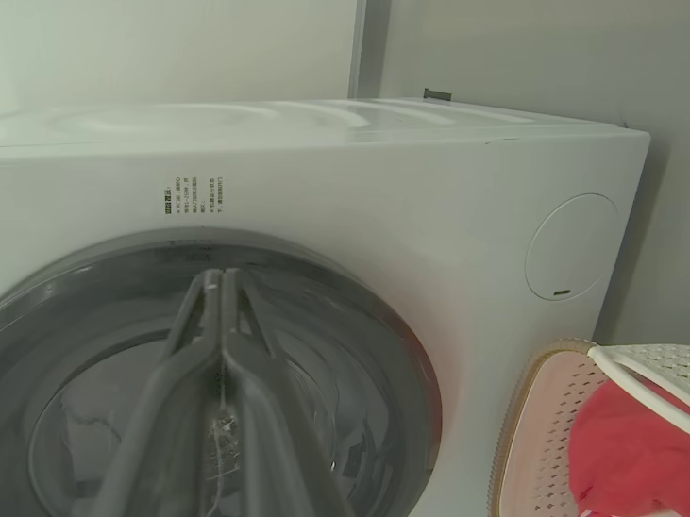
> Of the spot at x=364, y=16 and the spot at x=335, y=254, which sits deeper in the scene? Answer in a sentence.
I think the spot at x=364, y=16.
> Need depth of the spot at x=508, y=283 from the camera. Answer in cm. Tell me briefly.
49.3 centimetres.
> Quick one: depth of the spot at x=658, y=246? Answer in cm. Tell me briefly.
About 53.4 centimetres from the camera.
> Which is more close to camera, the spot at x=375, y=293 or the spot at x=89, y=146? Answer in a sentence.
It's the spot at x=89, y=146.
> How far is the spot at x=39, y=432 from me, looking through this camera? Answer in cm. Tell me briefly.
Roughly 37.6 centimetres from the viewpoint.
